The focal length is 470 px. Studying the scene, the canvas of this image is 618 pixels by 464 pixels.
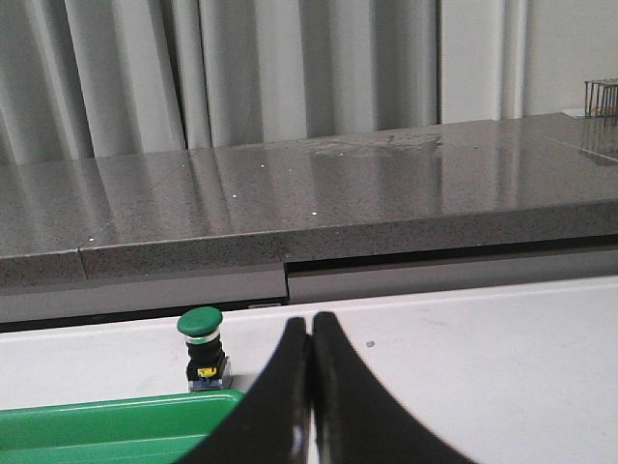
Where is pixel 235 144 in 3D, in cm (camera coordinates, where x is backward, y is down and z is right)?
(-114.3, -18.3, -17.0)

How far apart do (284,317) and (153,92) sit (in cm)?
74.3

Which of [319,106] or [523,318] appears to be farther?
[319,106]

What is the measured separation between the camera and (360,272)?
22.11 inches

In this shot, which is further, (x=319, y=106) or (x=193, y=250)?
(x=319, y=106)

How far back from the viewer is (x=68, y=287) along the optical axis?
0.562 meters

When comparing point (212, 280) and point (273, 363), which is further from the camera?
point (212, 280)

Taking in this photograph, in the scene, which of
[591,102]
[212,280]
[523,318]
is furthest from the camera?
[591,102]

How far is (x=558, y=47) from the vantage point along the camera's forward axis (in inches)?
41.43

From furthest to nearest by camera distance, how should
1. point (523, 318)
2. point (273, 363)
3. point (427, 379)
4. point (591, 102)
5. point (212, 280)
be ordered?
point (591, 102) > point (212, 280) > point (523, 318) > point (427, 379) > point (273, 363)

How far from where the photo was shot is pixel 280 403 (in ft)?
0.248

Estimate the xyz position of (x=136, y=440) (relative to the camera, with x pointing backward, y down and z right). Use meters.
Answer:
(-0.385, 0.176, -0.136)

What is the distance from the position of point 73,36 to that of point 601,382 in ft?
3.679

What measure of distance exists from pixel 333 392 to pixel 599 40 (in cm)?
123.3

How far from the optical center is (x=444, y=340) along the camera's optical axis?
0.472m

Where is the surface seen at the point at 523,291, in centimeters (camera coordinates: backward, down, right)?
(-55.0, 8.1, 25.0)

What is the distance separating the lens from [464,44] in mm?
1051

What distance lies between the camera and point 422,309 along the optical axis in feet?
1.740

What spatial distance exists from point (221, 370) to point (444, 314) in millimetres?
249

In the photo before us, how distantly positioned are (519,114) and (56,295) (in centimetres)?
100.2

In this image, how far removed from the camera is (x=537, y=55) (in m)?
1.058

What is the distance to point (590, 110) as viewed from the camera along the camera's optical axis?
103.5cm

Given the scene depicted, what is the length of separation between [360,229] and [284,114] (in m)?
0.656
